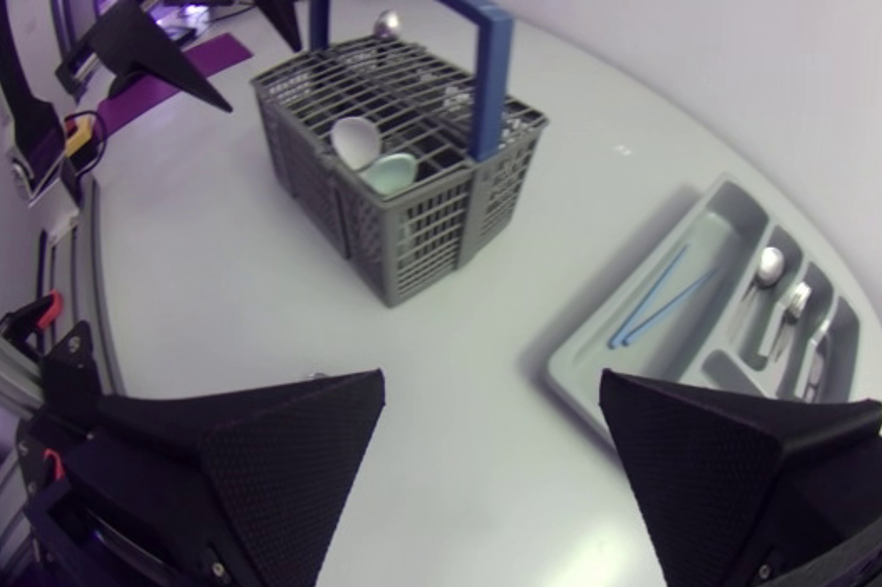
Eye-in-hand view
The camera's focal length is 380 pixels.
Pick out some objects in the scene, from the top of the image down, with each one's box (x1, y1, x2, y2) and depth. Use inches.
silver metal spoon: [373, 10, 402, 40]; 11.4 in
gray cutlery basket: [253, 37, 547, 306]; 9.3 in
gray cutlery tray: [547, 177, 860, 436]; 13.1 in
silver metal spoon: [730, 246, 785, 339]; 14.9 in

